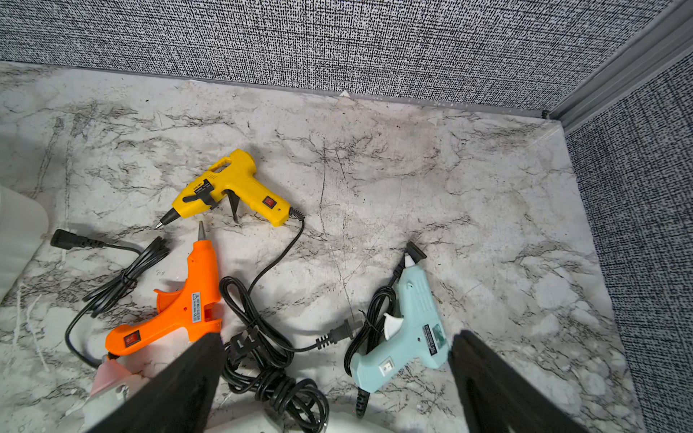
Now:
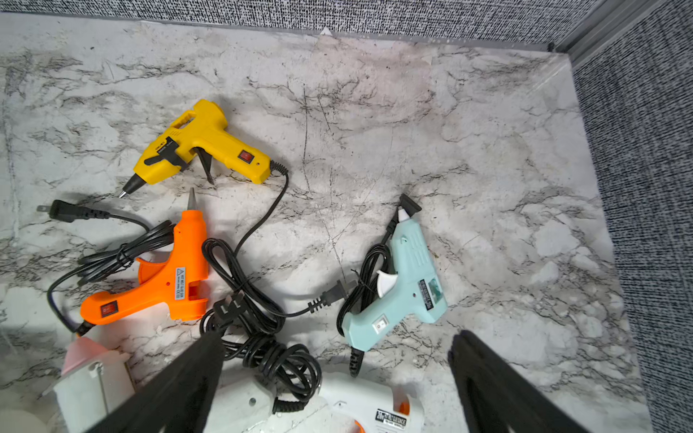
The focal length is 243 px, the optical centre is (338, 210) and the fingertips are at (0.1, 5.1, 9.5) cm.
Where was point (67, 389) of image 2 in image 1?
[95, 409]
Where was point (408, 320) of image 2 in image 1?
[413, 364]
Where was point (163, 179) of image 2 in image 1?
[194, 214]
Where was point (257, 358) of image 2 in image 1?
[269, 392]
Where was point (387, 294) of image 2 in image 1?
[393, 337]
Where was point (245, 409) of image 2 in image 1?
out of view
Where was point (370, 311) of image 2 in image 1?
[376, 352]
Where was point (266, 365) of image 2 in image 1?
[276, 399]
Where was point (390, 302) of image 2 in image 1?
[396, 345]
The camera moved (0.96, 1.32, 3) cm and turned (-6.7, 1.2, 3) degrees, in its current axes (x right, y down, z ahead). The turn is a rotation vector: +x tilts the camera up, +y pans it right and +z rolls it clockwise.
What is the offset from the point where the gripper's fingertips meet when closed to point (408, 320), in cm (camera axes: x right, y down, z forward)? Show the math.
Same point in image 1: (413, 364)
Lens distortion: small
Corrected for the turn = (413, 364) rotated by (6.7, -1.2, -3) degrees = (410, 322)
Disparity in x = 410 - 408 = 2 px, too small to triangulate
Depth: about 26.7 cm
Right of the camera: about 7.7 cm
Down from the camera: about 11.3 cm
From the fingertips = (right, down, depth) - fingertips = (7.7, 11.3, 26.7) - (0.1, 5.1, 9.5) = (7.6, 6.2, 17.2) cm
If I closed now, would that point be between the fingertips? no
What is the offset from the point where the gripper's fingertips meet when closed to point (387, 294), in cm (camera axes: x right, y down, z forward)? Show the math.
Same point in image 1: (393, 337)
Lens distortion: small
Corrected for the turn = (393, 337) rotated by (6.7, -1.2, -3) degrees = (391, 300)
Disparity in y = 300 - 294 = 6 px, too small to triangulate
Depth: about 24.6 cm
Right of the camera: about 5.0 cm
Down from the camera: about 7.9 cm
From the fingertips = (right, down, depth) - fingertips = (5.0, 7.9, 24.6) - (0.1, 5.1, 9.5) = (4.9, 2.8, 15.1) cm
If I closed now, would that point be between the fingertips? no
